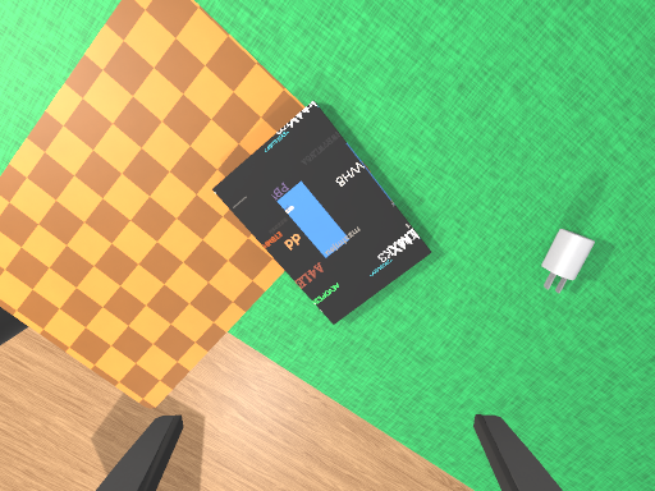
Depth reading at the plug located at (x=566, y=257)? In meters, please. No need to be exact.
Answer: 0.38 m
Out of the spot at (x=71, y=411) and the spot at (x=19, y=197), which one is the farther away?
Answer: the spot at (x=71, y=411)
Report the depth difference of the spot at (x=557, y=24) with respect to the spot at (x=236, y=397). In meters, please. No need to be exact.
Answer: -0.97 m
